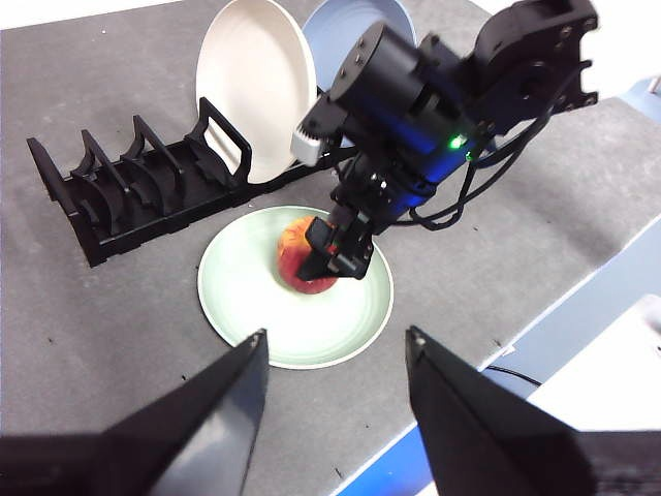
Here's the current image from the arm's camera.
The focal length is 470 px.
<question>What's the camera depth reading for the cream-white plate located at (254,83)? (in millimetres) Roughly is fine.</question>
<answer>555mm</answer>
<question>distance camera the point at (315,368)
(in millimetres) Roughly is fine.</question>
<answer>442mm</answer>
<question>Where along the depth axis is the point at (201,285), counting from the camera? (in millimetres) Roughly is fine.</question>
<answer>461mm</answer>
<question>Compared to the point at (525,205), how much farther from the lens is the point at (631,118)? (in millimetres) Roughly is fine.</question>
<answer>189mm</answer>
<question>Depth of the point at (29,226) from the viewer? (in millimetres) Roughly is fine.</question>
<answer>500mm</answer>
<question>Is the point at (73,146) more than 730mm from where the picture was taken? Return a boolean.</question>
<answer>false</answer>
